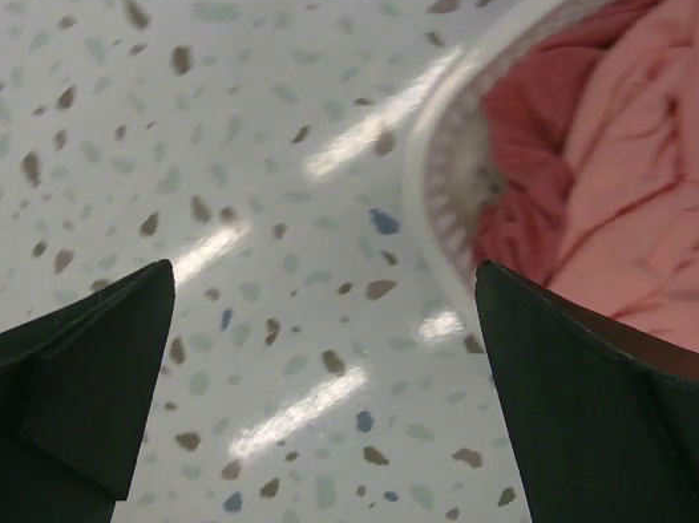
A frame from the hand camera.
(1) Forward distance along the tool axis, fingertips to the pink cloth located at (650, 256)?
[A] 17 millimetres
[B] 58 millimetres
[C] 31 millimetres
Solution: [B] 58 millimetres
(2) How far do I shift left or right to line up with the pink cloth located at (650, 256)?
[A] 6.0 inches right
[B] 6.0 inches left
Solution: [A] 6.0 inches right
